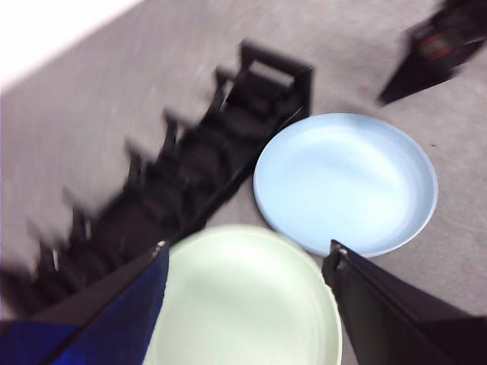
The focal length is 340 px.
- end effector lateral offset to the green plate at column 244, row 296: 0.2 inches left
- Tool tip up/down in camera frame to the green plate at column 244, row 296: down
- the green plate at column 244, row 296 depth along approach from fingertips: 7.0 inches
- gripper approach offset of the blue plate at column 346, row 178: 11.1 inches
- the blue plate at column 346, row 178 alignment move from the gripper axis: 4.7 inches right, 2.8 inches down
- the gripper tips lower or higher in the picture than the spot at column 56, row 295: higher
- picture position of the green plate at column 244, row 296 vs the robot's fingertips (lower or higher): lower
